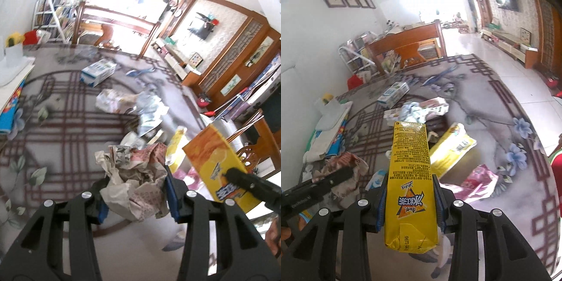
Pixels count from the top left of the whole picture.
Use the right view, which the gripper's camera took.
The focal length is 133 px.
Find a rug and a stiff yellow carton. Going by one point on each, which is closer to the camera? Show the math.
Rug: pixel (496, 104), depth ≈ 30.4 cm
Stiff yellow carton: pixel (411, 181), depth ≈ 10.1 cm
Compare the depths: 10.1 < 30.4
Closer to the camera: stiff yellow carton
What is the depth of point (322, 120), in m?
0.562
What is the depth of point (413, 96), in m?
0.436
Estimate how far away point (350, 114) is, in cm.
53.7
